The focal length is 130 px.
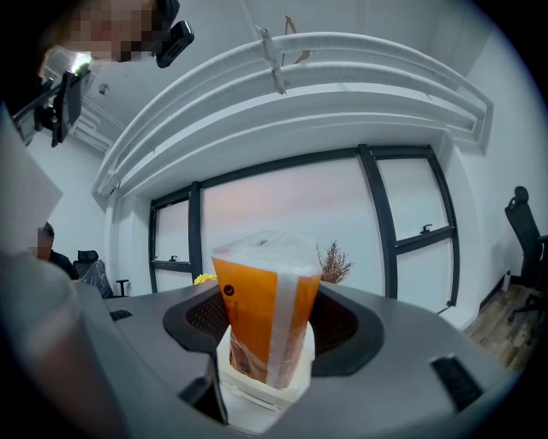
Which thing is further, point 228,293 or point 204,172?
point 204,172

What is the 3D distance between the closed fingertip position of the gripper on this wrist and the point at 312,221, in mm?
946

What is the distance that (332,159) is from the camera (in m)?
1.040

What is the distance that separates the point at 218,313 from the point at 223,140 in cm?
119.5

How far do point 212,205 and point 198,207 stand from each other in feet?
0.546

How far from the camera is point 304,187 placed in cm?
106.2

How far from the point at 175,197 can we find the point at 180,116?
96.4cm

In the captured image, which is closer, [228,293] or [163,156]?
[228,293]

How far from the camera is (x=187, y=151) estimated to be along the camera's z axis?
1.033 metres

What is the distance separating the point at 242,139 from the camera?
895 mm

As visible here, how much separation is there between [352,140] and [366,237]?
0.792 meters

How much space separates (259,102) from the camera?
74.3 cm

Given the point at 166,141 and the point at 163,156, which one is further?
the point at 163,156

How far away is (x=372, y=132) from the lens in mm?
765

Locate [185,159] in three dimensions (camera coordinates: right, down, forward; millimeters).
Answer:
(-853, -560, 1037)

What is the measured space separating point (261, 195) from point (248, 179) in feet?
0.731

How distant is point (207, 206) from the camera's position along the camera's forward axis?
1273 mm

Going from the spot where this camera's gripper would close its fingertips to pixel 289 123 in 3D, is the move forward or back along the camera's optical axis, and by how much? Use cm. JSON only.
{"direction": "forward", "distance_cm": 71.0}

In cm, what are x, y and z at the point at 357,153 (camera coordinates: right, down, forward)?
(74.0, -56.5, 96.7)

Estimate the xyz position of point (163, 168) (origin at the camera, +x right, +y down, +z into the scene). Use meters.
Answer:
(-1.218, -0.540, 1.122)

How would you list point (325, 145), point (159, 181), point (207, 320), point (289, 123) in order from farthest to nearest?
point (159, 181) → point (325, 145) → point (289, 123) → point (207, 320)

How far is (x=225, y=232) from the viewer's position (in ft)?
3.834

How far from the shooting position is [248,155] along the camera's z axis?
101.9 centimetres

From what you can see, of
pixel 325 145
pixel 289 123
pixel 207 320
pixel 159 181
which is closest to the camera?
pixel 207 320

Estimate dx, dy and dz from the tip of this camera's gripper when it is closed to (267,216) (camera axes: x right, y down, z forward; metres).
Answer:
(-0.050, -0.061, 0.988)

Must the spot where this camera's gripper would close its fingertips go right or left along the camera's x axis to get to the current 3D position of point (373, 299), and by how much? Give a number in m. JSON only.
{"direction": "right", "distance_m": 0.055}

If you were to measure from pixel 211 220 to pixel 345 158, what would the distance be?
1.415 m
